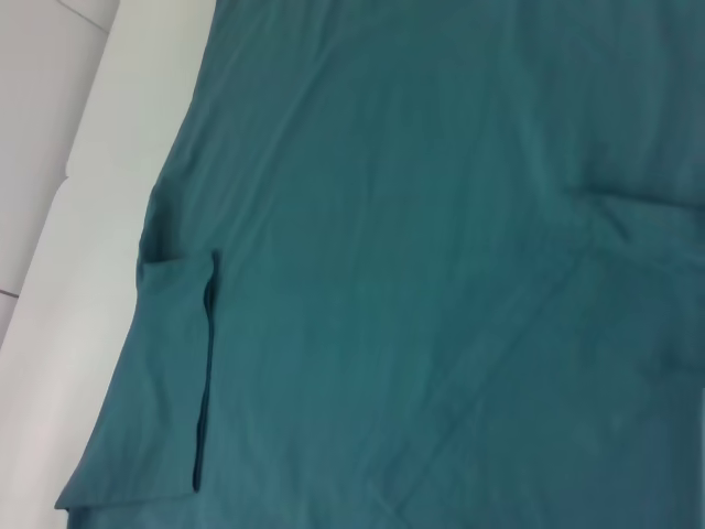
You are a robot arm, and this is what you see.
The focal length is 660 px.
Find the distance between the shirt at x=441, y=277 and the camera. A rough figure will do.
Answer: About 37 centimeters.
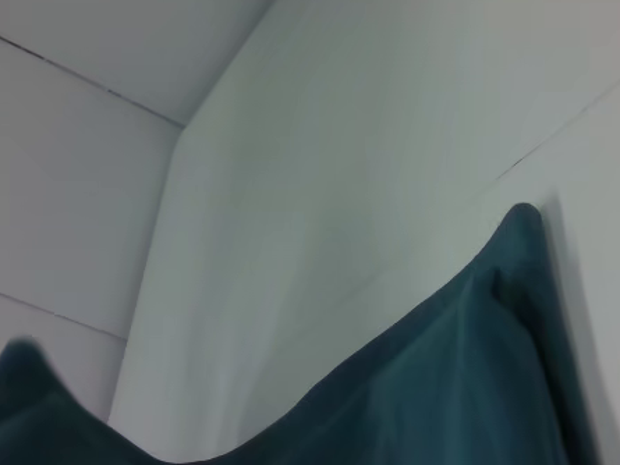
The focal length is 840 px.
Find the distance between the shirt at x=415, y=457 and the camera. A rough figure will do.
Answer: About 42 centimeters.
